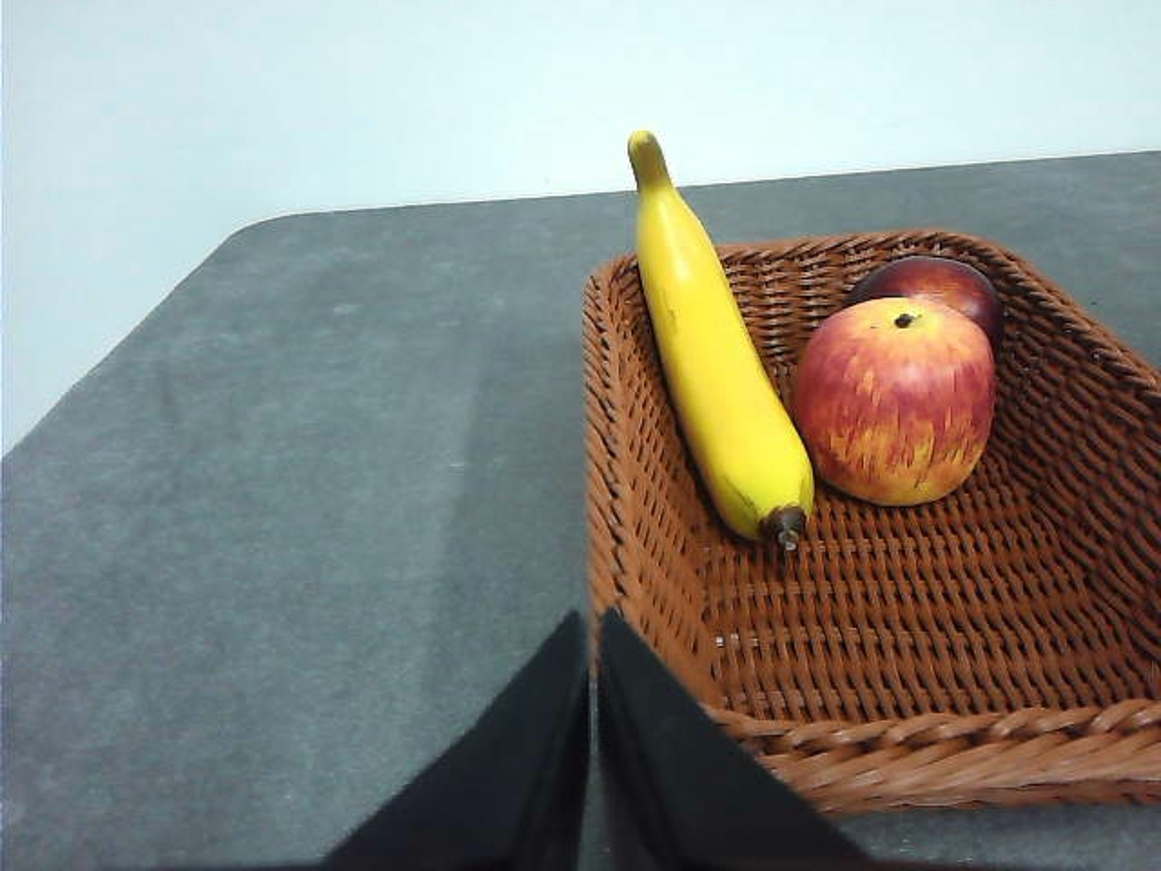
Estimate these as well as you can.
Comparing the wicker basket at <871, 728> with the yellow banana at <717, 363>, the nearer to the camera is the wicker basket.
Side to side, the width of the yellow banana at <717, 363> is about 3.6 centimeters.
Of the red apple at <893, 401> and the darker red fruit at <935, 280>, the one farther from the camera is the darker red fruit.
